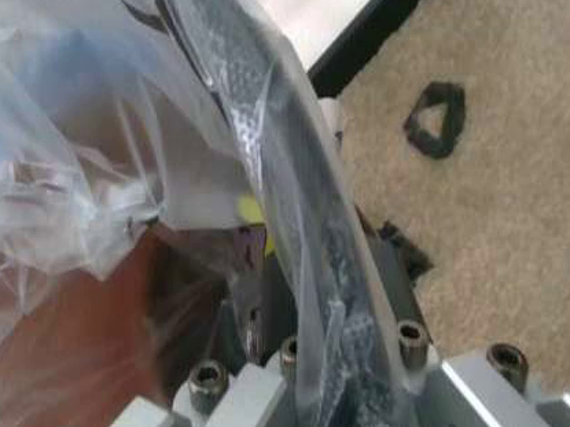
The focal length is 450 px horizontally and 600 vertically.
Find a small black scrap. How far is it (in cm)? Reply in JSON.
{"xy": [437, 92], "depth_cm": 47.1}
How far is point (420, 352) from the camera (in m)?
0.09
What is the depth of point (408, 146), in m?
0.47
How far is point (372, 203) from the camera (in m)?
0.48
